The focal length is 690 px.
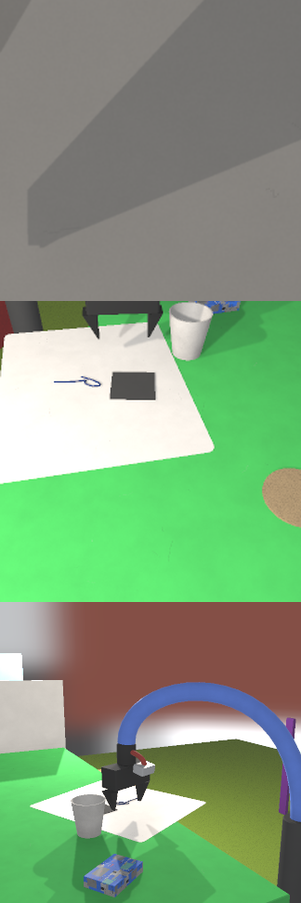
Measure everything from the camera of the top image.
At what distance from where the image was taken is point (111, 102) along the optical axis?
5.90 inches

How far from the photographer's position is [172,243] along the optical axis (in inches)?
6.16

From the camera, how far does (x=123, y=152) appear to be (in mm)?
152

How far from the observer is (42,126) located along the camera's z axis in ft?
0.488

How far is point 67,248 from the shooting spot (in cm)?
15.4

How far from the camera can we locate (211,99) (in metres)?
0.153

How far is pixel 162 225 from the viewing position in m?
0.156
